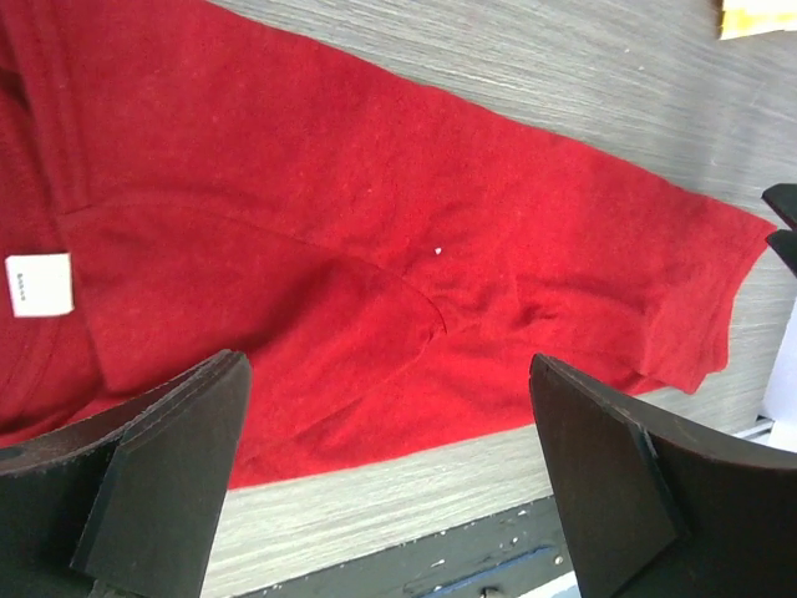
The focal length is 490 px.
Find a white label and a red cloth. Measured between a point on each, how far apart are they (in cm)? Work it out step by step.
White label: pixel (40, 279), depth: about 20.4 cm
Red cloth: pixel (250, 189), depth: about 23.6 cm
Difference across the image: about 9.1 cm
Depth difference = 23.6 - 20.4 = 3.2 cm
Straight-line distance = sqrt(difference across the image^2 + depth difference^2) = sqrt(9.1^2 + 3.2^2) = 9.6 cm
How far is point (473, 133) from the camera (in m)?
0.287
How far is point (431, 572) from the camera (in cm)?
39.6
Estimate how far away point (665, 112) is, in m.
0.391
